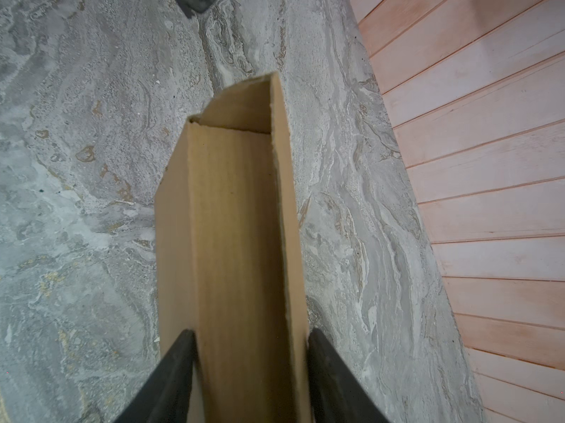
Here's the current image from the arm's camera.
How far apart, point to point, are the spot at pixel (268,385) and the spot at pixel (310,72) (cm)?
The distance is about 39.7 centimetres.
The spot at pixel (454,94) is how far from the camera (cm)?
About 43.7 centimetres.
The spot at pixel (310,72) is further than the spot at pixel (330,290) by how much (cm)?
Looks like 5.0 centimetres.
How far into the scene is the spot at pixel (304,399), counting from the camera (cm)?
About 8.2 centimetres.
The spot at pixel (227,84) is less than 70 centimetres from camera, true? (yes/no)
Yes.
